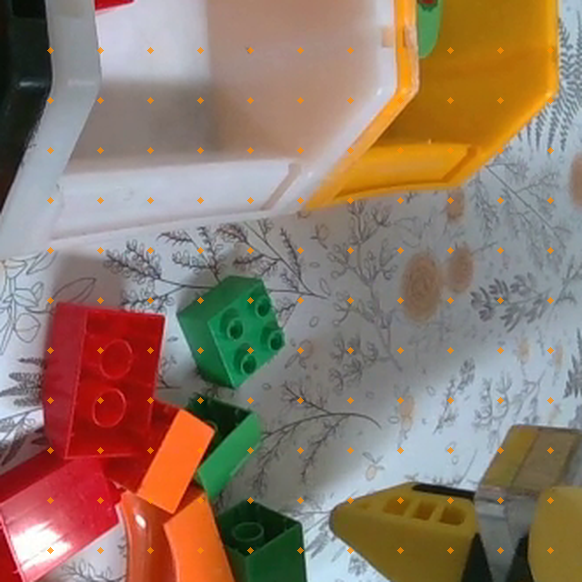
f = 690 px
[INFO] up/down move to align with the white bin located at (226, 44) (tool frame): 3.7 centimeters up
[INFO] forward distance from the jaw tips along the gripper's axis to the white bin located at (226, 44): 19.8 centimeters
